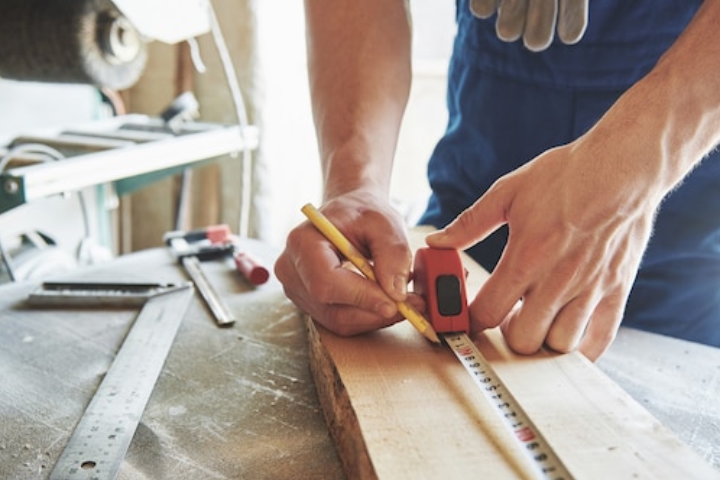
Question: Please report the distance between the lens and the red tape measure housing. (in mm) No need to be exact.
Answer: 700 millimeters

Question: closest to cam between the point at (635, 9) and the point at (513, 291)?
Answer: the point at (513, 291)

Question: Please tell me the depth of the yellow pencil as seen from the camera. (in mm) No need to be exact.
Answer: 727 millimeters

